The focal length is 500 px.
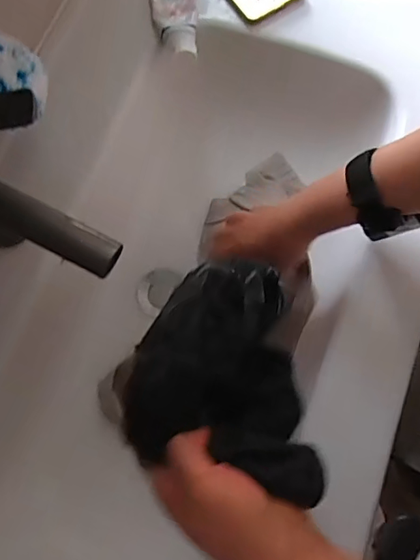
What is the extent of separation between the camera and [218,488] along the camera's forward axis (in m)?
0.30

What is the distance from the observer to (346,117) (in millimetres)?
569

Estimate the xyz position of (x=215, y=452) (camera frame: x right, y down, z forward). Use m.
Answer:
(0.004, 0.103, 0.316)

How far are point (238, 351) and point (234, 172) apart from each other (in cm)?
36.7

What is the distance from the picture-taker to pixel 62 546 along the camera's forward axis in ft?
1.67

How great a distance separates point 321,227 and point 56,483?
378mm

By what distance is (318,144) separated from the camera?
603mm

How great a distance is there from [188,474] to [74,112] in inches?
18.95

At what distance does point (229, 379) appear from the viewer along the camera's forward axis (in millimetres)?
331

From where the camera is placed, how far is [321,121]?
58.4 cm

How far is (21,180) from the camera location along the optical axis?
629 millimetres

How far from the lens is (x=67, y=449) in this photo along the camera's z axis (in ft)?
1.86

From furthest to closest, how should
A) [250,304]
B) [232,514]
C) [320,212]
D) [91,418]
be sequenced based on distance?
1. [91,418]
2. [320,212]
3. [250,304]
4. [232,514]

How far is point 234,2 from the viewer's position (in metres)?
0.55

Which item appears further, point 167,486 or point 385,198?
point 385,198

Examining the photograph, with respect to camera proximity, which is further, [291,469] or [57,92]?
[57,92]

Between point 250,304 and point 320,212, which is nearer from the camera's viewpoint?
point 250,304

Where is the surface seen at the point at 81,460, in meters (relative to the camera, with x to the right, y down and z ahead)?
(-0.138, 0.192, 0.568)

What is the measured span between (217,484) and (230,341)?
8.4 centimetres

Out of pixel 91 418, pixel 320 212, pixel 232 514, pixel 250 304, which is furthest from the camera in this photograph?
pixel 91 418

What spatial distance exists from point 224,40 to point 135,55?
4.38 inches

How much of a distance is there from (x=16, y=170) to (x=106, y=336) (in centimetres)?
23.5

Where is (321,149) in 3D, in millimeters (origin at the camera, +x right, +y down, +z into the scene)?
(138, -163, 604)
